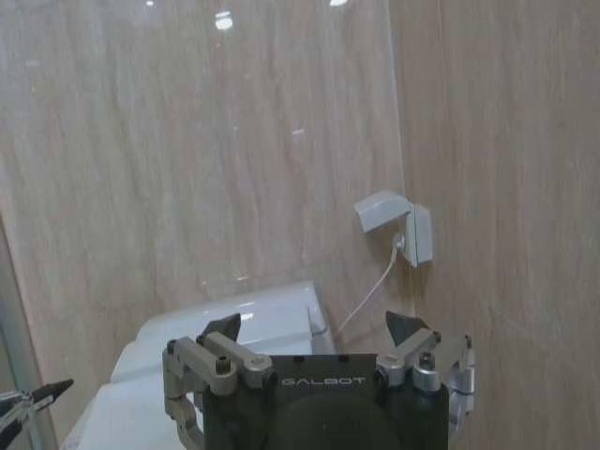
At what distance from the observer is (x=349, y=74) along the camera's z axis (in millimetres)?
762

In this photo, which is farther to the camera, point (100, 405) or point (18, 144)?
point (18, 144)

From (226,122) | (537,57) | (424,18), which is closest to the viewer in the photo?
(537,57)

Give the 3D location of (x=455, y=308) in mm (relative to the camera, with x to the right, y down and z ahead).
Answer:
(295, 117, 586)

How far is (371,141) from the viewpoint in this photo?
767 mm

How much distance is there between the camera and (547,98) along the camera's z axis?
1.159ft

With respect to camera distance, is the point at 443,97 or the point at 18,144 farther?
the point at 18,144

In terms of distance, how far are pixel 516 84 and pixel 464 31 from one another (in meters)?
0.14

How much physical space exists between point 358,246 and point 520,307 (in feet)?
1.31

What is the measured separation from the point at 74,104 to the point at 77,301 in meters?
0.36

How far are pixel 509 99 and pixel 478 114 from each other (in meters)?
0.06

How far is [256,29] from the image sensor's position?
2.473 feet

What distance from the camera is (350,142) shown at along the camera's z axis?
2.518 feet

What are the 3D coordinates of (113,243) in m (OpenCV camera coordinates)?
(-0.472, 0.027, 0.752)

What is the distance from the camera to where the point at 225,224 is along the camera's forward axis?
0.76m

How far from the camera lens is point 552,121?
1.149 ft

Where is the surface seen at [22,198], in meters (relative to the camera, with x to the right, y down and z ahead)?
(-0.685, -0.055, 0.733)

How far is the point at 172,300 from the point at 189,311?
0.318 ft

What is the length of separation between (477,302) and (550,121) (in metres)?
0.25

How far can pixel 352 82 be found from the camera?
762mm

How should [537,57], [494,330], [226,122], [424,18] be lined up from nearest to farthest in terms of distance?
[537,57], [494,330], [424,18], [226,122]

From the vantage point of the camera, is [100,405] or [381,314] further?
[381,314]

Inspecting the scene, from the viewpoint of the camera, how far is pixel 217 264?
2.528 ft
